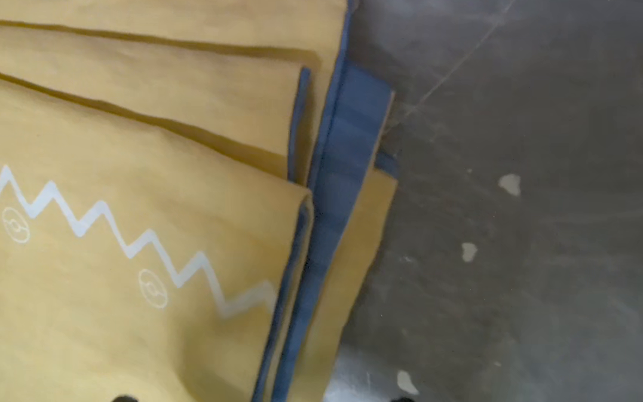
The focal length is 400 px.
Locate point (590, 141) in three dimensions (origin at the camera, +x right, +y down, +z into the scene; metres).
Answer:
(0.059, -0.013, 0.102)

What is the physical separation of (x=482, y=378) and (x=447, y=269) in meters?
0.029

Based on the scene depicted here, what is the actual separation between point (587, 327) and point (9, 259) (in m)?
0.160

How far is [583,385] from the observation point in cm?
11.2

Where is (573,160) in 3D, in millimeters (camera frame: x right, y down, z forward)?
(56, -9, 103)

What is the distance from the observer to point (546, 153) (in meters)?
0.103

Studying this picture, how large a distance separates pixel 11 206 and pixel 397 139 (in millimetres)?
113

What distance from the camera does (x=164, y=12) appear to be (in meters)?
0.095

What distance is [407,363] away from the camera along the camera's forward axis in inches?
4.63

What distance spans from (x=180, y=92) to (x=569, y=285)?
0.103 m

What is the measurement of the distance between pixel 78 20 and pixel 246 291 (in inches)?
3.22

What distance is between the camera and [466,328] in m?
0.114

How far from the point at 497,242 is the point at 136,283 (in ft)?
0.310

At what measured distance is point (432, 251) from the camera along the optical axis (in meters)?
0.111

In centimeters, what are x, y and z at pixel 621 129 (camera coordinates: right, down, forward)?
(6.4, -1.5, 10.1)

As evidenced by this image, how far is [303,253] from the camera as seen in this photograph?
0.329 feet

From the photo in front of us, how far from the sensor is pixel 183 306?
4.14 inches

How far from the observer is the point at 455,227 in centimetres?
10.9

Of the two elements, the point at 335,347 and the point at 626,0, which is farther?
the point at 335,347
